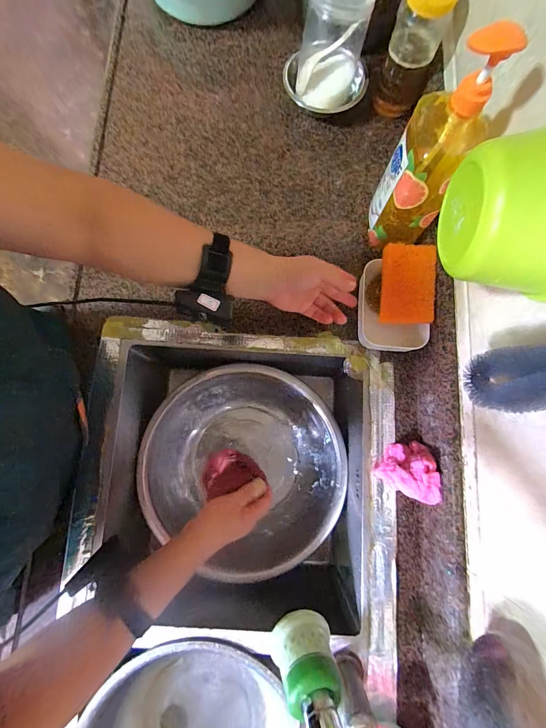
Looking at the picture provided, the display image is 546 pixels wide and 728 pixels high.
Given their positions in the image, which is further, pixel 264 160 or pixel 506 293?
pixel 264 160

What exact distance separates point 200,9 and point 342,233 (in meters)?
0.504

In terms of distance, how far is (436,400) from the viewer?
477mm

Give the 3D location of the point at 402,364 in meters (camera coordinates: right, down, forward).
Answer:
(0.219, 0.001, 0.545)

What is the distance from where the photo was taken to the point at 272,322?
1.790 feet

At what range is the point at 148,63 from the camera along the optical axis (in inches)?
24.89

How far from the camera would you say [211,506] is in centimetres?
44.3

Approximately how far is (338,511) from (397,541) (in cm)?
12.2

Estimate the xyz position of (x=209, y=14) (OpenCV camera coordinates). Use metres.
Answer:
(-0.122, -0.675, 0.621)

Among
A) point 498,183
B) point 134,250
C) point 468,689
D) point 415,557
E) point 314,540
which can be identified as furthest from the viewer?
point 314,540

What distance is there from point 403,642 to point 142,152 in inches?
36.69

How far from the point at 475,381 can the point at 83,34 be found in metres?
2.219

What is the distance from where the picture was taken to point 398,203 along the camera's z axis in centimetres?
46.1

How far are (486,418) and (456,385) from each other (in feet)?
0.226

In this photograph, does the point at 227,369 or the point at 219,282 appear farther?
the point at 227,369

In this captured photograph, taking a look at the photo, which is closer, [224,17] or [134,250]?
[134,250]

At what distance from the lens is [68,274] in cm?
55.9

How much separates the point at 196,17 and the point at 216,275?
624 mm

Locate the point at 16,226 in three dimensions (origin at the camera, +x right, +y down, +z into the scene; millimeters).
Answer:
(-237, -126, 297)

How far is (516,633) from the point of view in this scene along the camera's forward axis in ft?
1.089

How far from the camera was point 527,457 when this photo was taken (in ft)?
1.079

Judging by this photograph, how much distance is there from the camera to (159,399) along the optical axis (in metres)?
0.616

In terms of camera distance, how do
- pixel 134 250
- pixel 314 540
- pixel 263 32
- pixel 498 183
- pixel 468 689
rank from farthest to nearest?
pixel 263 32 → pixel 314 540 → pixel 468 689 → pixel 134 250 → pixel 498 183
